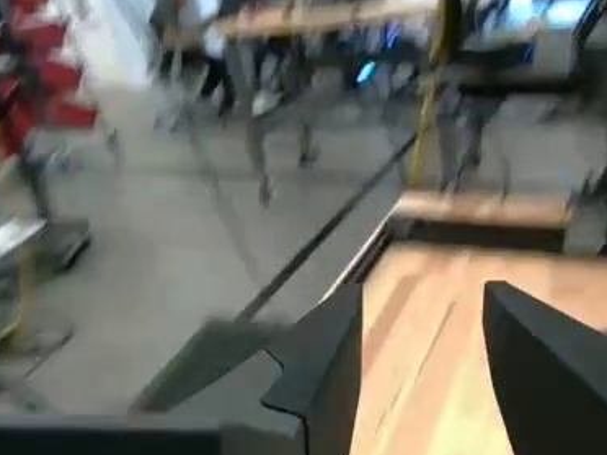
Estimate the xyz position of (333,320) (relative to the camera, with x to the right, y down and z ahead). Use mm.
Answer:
(5, 15, 86)

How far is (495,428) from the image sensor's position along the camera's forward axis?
0.513 m

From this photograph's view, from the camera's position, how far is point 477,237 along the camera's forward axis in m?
0.817

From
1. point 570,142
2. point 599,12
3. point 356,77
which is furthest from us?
point 356,77

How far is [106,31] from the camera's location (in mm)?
5592

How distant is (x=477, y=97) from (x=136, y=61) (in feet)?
17.634

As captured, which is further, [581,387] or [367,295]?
[367,295]

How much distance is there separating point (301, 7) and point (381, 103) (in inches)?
34.09

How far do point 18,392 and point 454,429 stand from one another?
2007mm

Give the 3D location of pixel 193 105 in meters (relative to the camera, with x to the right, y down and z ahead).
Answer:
(-1.014, -1.155, 5.146)

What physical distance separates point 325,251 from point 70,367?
1.154 m

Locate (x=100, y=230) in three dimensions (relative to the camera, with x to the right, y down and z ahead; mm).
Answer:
(-1178, 17, 3308)

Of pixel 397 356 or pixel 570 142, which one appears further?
pixel 570 142

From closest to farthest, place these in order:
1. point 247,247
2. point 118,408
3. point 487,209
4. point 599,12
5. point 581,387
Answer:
point 581,387
point 599,12
point 487,209
point 118,408
point 247,247

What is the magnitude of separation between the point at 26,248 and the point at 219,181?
48.17 inches

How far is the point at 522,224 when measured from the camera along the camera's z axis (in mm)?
823

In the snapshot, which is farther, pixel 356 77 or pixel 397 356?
pixel 356 77

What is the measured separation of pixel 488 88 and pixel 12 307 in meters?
2.459

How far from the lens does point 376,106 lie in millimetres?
3352

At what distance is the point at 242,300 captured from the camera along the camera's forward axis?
2.346 meters

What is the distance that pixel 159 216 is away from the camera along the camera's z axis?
11.003 feet

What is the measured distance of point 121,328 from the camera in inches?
92.29

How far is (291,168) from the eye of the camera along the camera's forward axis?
3658 mm
